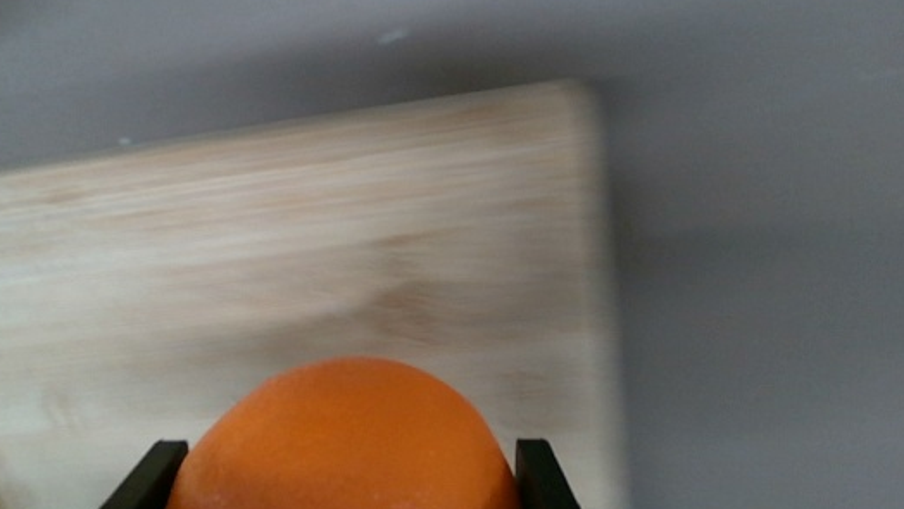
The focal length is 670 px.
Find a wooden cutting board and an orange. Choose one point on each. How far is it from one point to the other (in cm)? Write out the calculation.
Wooden cutting board: pixel (90, 306), depth: about 21.1 cm
Orange: pixel (351, 487), depth: about 11.6 cm
Offset across the image: about 9.0 cm
Depth offset = 21.1 - 11.6 = 9.5 cm
Straight-line distance = sqrt(offset across the image^2 + depth offset^2) = sqrt(9.0^2 + 9.5^2) = 13.1 cm
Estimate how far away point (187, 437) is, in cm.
22.6
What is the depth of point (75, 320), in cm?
21.3
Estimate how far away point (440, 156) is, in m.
0.186
